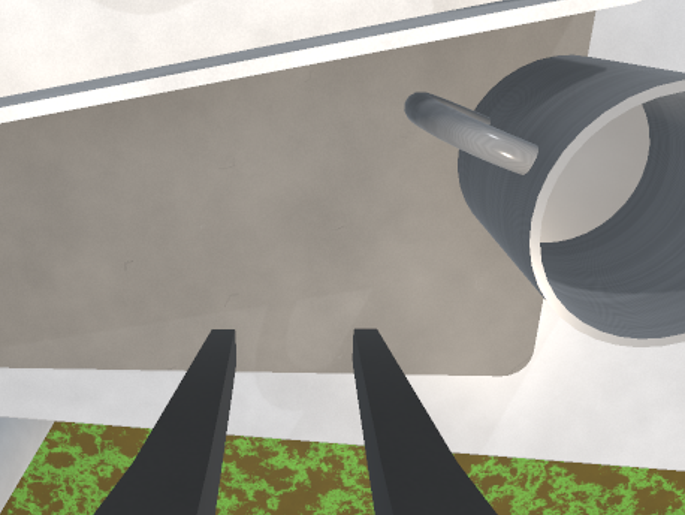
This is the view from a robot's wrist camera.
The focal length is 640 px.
shallower of point (367, 476) and point (639, 204): point (639, 204)
the mug at (625, 198) to point (512, 51) dist: 3.2 inches
point (257, 309) depth from viewpoint: 11.7 inches
